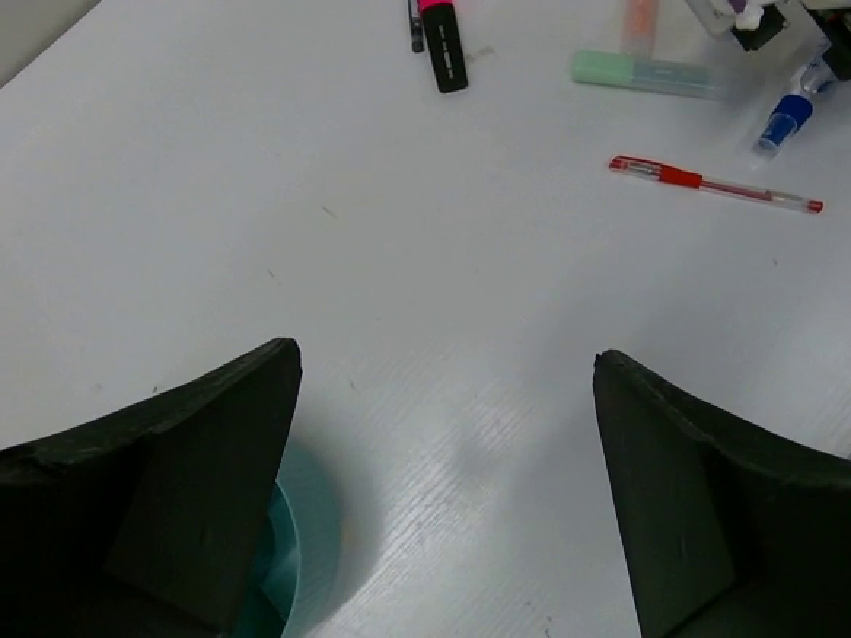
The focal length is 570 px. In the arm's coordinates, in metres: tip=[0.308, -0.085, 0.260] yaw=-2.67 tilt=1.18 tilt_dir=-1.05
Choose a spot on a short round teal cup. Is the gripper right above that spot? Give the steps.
Short round teal cup: pixel (306, 545)
Going straight down, the gripper lands at: (500, 424)
Error right in the image ≈ -0.095 m
Error up in the image ≈ -0.068 m
Image right, in the arm's axes = (cos(yaw), sin(yaw)) = (cos(-2.67), sin(-2.67)) = (-0.891, -0.454)
Image up, in the arm's axes = (-sin(yaw), cos(yaw)) = (0.454, -0.891)
Move = error right × image right + error up × image up = -0.095 × (-0.891, -0.454) + (-0.068) × (0.454, -0.891) = (0.054, 0.104) m
Target = tip + move = (0.308, -0.085) + (0.054, 0.104) = (0.362, 0.019) m
Distance to move = √(0.054² + 0.104²) = 0.117 m
Lined up (within 0.02 m)? 0.117 ≥ 0.02, so no
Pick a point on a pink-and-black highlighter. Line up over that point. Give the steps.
Pink-and-black highlighter: pixel (442, 34)
Going straight down, the gripper lands at: (500, 424)
Error right in the image ≈ -0.043 m
Error up in the image ≈ 0.300 m
Image right, in the arm's axes = (cos(yaw), sin(yaw)) = (cos(-2.67), sin(-2.67)) = (-0.891, -0.454)
Image up, in the arm's axes = (-sin(yaw), cos(yaw)) = (0.454, -0.891)
Move = error right × image right + error up × image up = -0.043 × (-0.891, -0.454) + 0.300 × (0.454, -0.891) = (0.175, -0.248) m
Target = tip + move = (0.308, -0.085) + (0.175, -0.248) = (0.483, -0.333) m
Distance to move = √(0.175² + (-0.248)²) = 0.304 m
Lined up already (within 0.02 m)? 0.304 ≥ 0.02, so no
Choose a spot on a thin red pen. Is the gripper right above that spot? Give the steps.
Thin red pen: pixel (716, 185)
Going straight down, the gripper lands at: (500, 424)
Error right in the image ≈ 0.157 m
Error up in the image ≈ 0.167 m
Image right, in the arm's axes = (cos(yaw), sin(yaw)) = (cos(-2.67), sin(-2.67)) = (-0.891, -0.454)
Image up, in the arm's axes = (-sin(yaw), cos(yaw)) = (0.454, -0.891)
Move = error right × image right + error up × image up = 0.157 × (-0.891, -0.454) + 0.167 × (0.454, -0.891) = (-0.064, -0.220) m
Target = tip + move = (0.308, -0.085) + (-0.064, -0.220) = (0.244, -0.305) m
Distance to move = √((-0.064)² + (-0.220)²) = 0.229 m
Lined up (within 0.02 m)? 0.229 ≥ 0.02, so no
